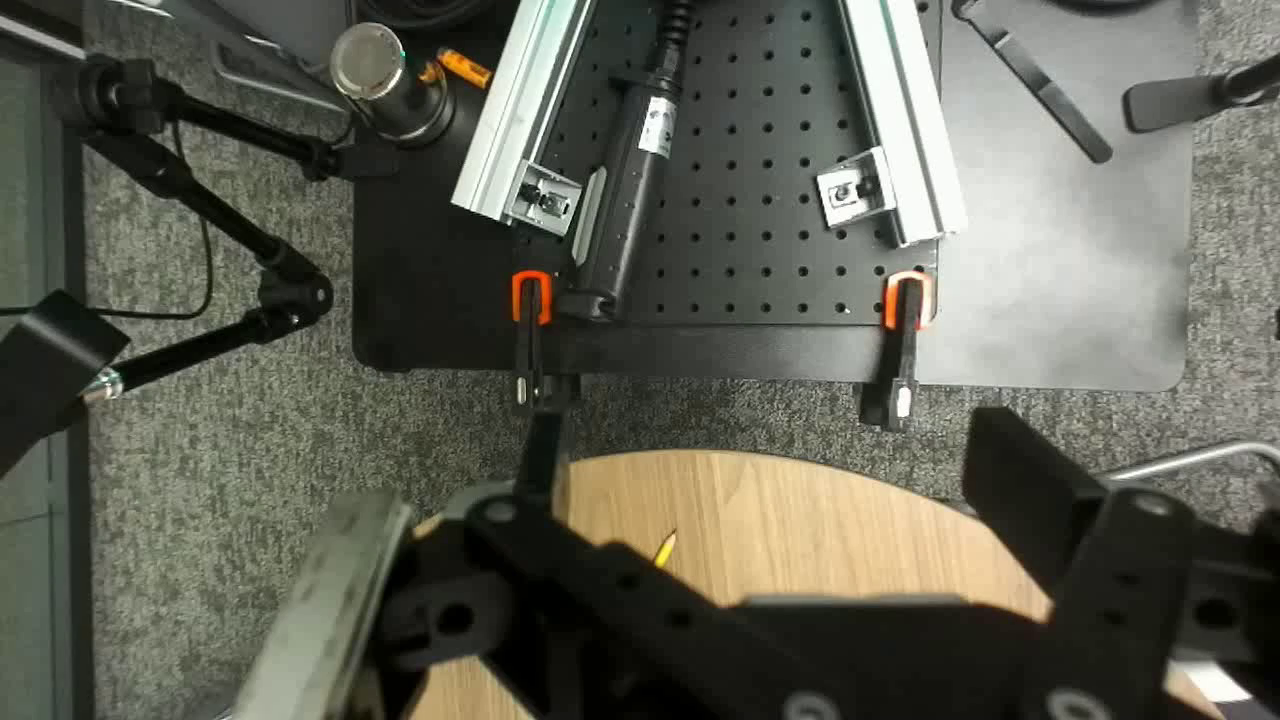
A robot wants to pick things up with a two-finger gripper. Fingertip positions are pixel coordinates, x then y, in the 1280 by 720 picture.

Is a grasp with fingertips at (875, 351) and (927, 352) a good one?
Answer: Yes

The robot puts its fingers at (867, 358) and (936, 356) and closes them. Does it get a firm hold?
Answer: Yes

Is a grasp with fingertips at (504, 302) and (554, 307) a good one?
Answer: Yes

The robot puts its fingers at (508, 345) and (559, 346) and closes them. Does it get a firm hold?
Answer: Yes

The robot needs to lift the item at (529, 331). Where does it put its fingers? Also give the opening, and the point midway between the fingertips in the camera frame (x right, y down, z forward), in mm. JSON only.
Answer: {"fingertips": [[510, 341], [556, 341]], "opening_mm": 38, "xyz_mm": [-87, -17, 581]}

